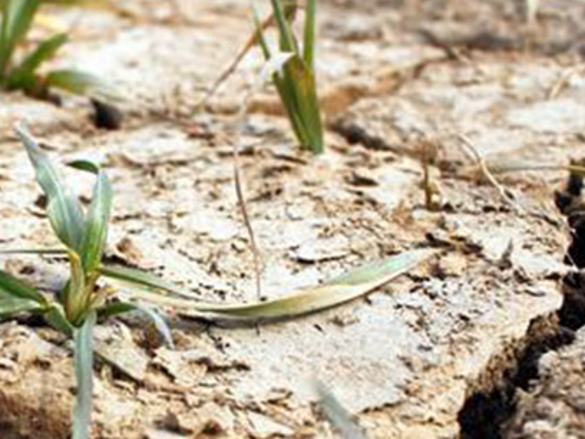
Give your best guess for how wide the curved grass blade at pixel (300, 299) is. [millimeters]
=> Somewhere near 6 mm.
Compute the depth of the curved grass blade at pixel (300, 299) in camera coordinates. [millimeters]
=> The curved grass blade at pixel (300, 299) sits about 403 mm away.
